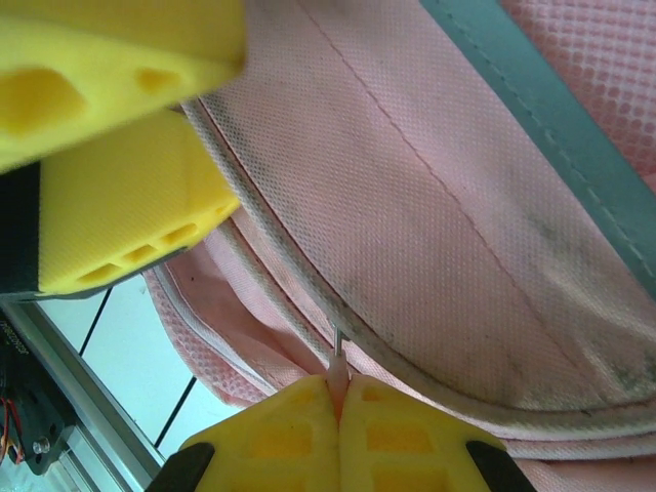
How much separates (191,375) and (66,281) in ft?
0.624

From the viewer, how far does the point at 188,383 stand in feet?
0.893

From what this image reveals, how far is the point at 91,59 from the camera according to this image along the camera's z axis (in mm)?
44

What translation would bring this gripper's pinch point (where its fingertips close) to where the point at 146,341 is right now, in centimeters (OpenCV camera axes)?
(-13.2, 3.1, 19.5)

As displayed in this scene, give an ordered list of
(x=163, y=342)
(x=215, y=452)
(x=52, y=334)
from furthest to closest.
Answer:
1. (x=52, y=334)
2. (x=163, y=342)
3. (x=215, y=452)

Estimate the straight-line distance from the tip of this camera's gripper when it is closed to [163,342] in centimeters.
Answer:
22.3

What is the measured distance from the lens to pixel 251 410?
0.245ft

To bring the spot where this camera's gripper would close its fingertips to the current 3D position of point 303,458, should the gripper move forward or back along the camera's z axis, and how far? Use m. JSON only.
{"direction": "back", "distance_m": 0.033}

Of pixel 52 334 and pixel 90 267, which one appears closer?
pixel 90 267

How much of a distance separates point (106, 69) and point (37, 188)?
69mm

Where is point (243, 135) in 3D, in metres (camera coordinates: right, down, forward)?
(-0.020, -0.027, 0.094)

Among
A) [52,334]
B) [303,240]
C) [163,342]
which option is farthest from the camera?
[52,334]

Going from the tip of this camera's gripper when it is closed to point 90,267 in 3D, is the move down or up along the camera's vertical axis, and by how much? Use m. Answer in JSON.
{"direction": "up", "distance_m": 0.030}

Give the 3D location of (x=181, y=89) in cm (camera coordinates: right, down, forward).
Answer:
(-2.0, -2.2, 5.5)

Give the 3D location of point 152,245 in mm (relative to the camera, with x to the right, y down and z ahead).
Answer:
(-47, -1, 108)

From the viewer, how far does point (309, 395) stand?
81 millimetres

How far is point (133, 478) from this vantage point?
0.299 meters

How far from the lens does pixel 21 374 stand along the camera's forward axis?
33.8cm

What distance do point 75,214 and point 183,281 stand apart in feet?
0.166

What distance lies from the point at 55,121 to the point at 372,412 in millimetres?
66

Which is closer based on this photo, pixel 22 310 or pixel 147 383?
pixel 147 383

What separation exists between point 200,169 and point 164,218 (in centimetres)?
1.5

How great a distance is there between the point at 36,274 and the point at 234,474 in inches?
2.87

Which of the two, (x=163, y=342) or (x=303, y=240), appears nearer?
(x=303, y=240)

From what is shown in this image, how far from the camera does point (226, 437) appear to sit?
6.6 centimetres

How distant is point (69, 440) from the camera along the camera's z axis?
0.332 meters

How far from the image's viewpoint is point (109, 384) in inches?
12.12
